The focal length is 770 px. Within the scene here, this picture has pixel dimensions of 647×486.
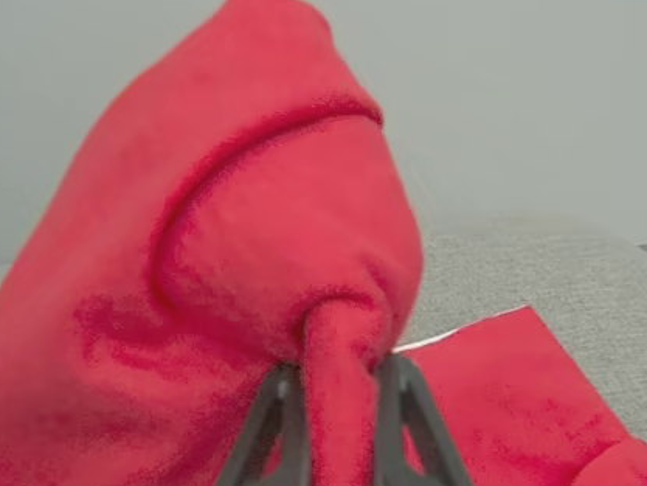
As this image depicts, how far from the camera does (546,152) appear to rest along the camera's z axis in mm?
756

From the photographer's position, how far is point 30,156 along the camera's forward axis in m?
0.633

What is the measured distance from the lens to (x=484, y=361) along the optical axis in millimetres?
291

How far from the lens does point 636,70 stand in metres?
0.715

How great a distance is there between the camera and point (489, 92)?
69.4 centimetres

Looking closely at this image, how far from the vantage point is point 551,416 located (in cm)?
27.8

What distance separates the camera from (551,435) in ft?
0.892

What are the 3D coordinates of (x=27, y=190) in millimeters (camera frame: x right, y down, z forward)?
(-252, -44, 651)

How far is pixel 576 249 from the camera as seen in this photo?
402 mm

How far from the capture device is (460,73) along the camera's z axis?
67.4cm
